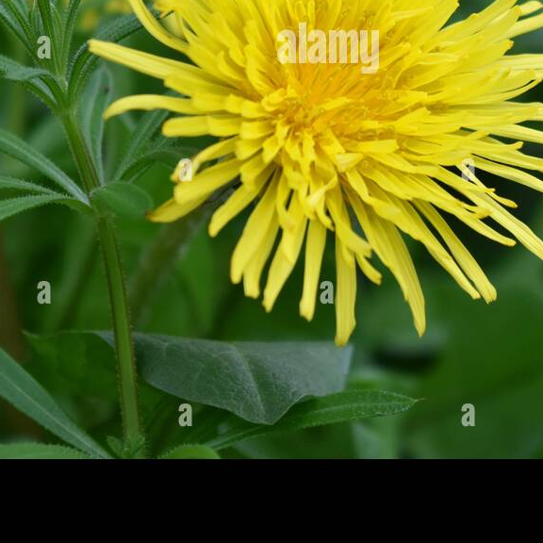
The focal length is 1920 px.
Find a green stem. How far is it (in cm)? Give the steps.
Position in the image: (114, 290)
Opposite edges: (67, 109), (139, 450)
Apparent span = √((139 − 67)² + (450 − 109)²) = 349 px
Actual span ≈ 2.7 cm
Depth = focal length × actual span / apparent span = 1920 × 2.7 / 349 = 14.9 cm
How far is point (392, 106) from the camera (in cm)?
15.6
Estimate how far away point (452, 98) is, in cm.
15.5
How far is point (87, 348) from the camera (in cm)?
16.1
